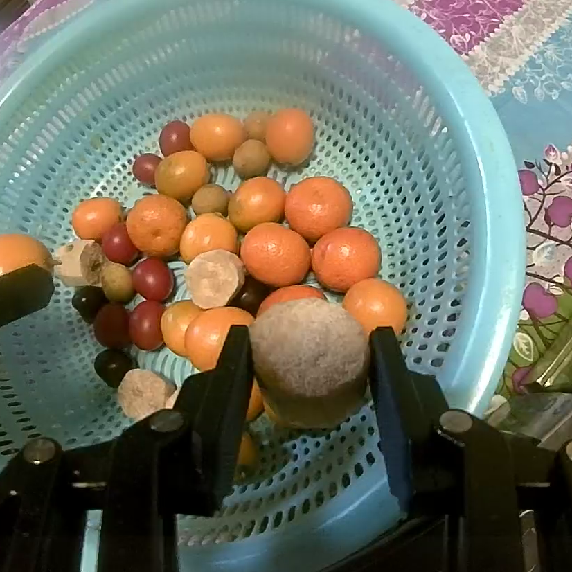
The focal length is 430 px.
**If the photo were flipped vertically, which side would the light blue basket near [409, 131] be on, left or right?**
right

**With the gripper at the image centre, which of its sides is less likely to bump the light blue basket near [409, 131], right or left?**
left

